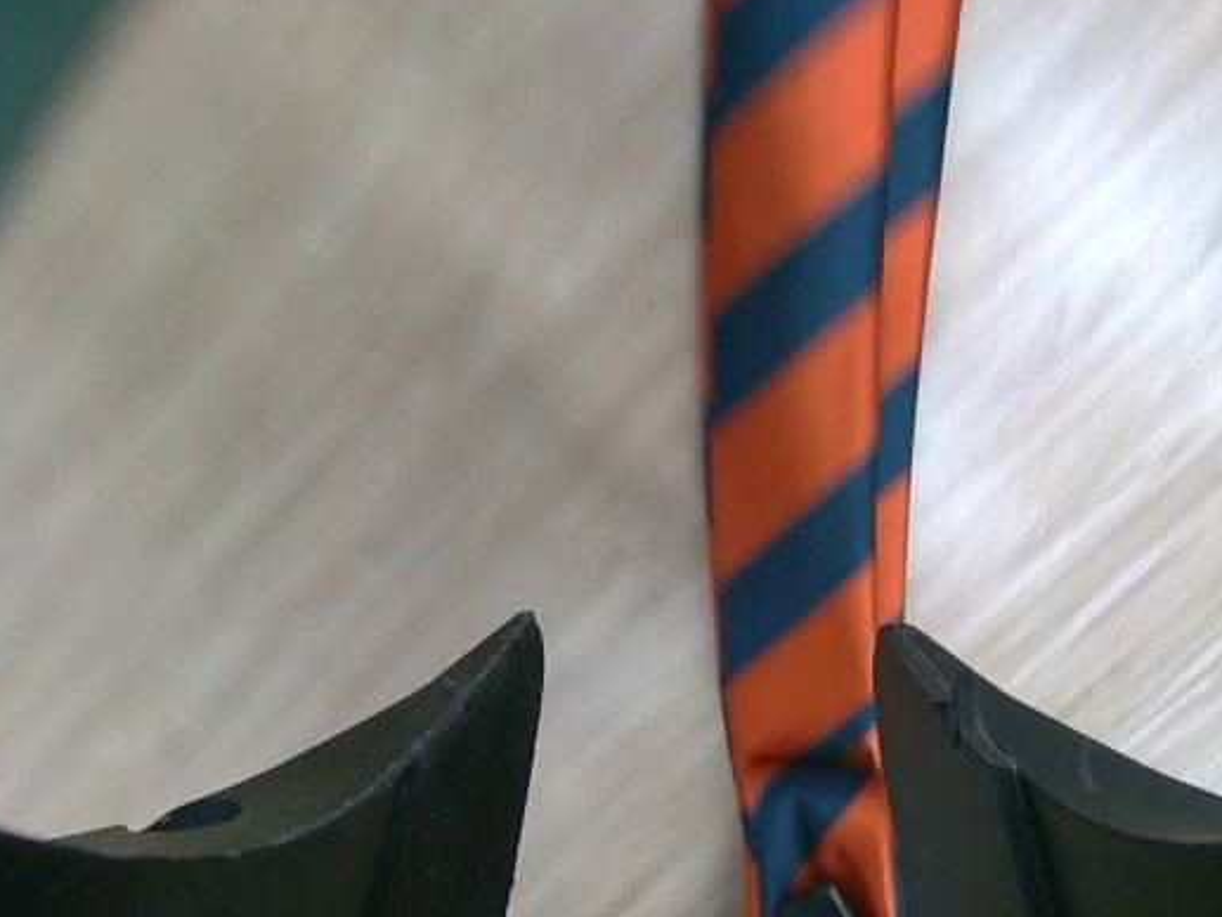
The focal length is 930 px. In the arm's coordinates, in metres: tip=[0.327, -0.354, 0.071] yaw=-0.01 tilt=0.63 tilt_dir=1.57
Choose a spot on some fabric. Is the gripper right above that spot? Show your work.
Fabric: at (830, 29)
Where the gripper would land: (717, 526)
Offset right in the image ≈ 0.021 m
Offset up in the image ≈ 0.099 m
Image right, in the arm's axes = (cos(yaw), sin(yaw)) = (cos(-0.01), sin(-0.01)) = (1.000, -0.010)
Image up, in the arm's axes = (-sin(yaw), cos(yaw)) = (0.010, 1.000)
Move = offset right * image right + offset up * image up = 0.021 * (1.000, -0.010) + 0.099 * (0.010, 1.000) = (0.022, 0.099) m
Target = tip + move = (0.327, -0.354) + (0.022, 0.099) = (0.349, -0.255) m
Length of the move = sqrt(0.022^2 + 0.099^2) = 0.101 m
Lined up (within 0.02 m)? 0.101 >= 0.02, so no
